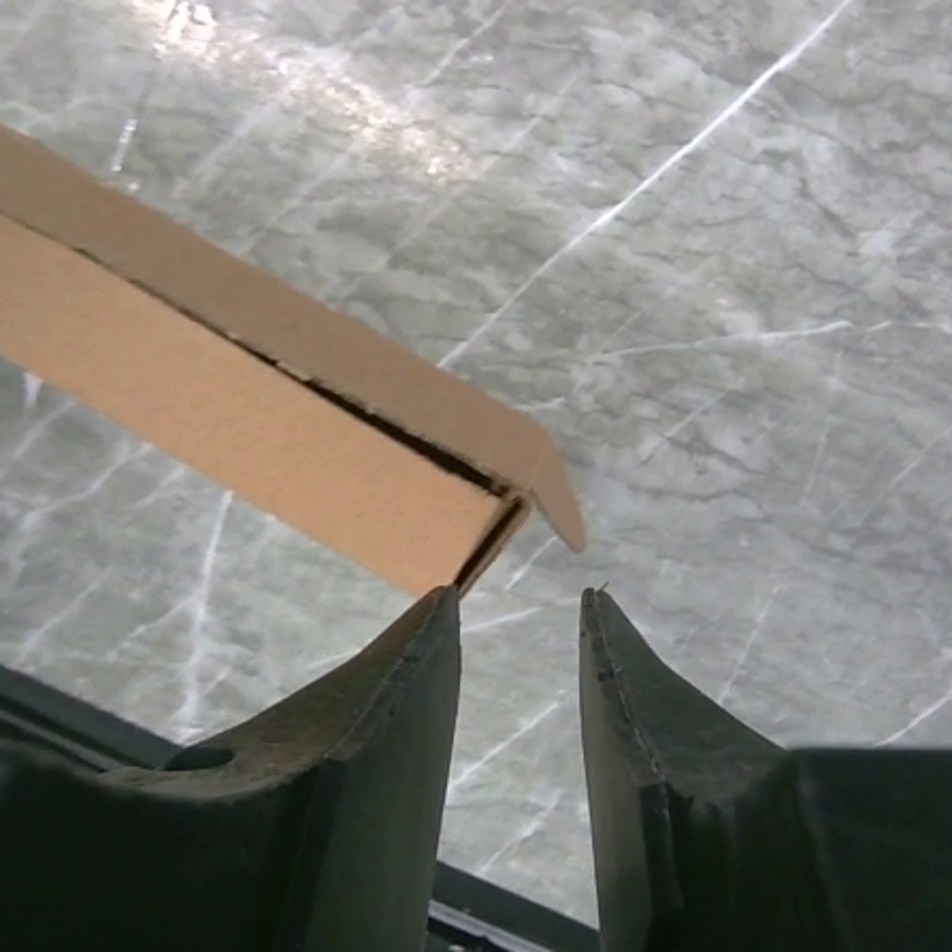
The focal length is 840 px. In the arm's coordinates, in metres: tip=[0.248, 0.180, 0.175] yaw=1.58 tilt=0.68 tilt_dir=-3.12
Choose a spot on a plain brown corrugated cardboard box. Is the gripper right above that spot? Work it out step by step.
Plain brown corrugated cardboard box: pixel (277, 395)
Where the gripper would land: (541, 468)
Gap right in the picture ~ -0.051 m
Gap up in the picture ~ 0.036 m
Picture right, in the arm's axes = (cos(yaw), sin(yaw)) = (cos(1.58), sin(1.58)) = (-0.009, 1.000)
Picture up, in the arm's axes = (-sin(yaw), cos(yaw)) = (-1.000, -0.009)
Move = gap right * picture right + gap up * picture up = -0.051 * (-0.009, 1.000) + 0.036 * (-1.000, -0.009) = (-0.036, -0.051) m
Target = tip + move = (0.248, 0.180) + (-0.036, -0.051) = (0.212, 0.129) m
Distance to move = sqrt((-0.036)**2 + (-0.051)**2) = 0.062 m
Lined up (within 0.02 m)? 0.062 >= 0.02, so no
